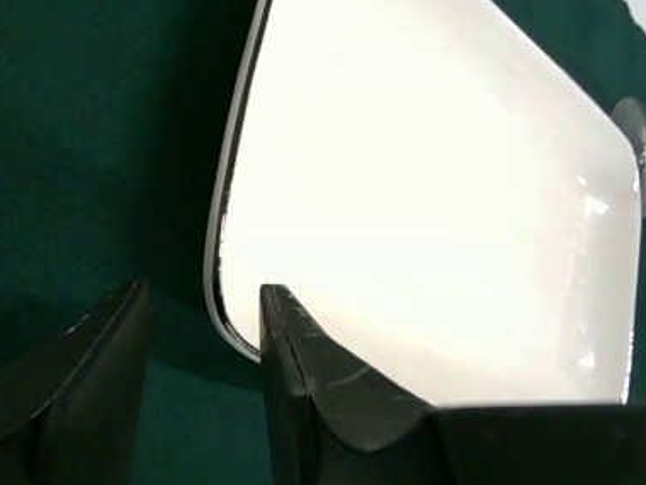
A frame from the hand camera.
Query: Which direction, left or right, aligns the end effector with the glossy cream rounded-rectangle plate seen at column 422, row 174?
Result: Right
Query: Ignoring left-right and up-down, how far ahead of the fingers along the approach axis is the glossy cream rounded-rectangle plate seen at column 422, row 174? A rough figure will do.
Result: About 0.09 meters
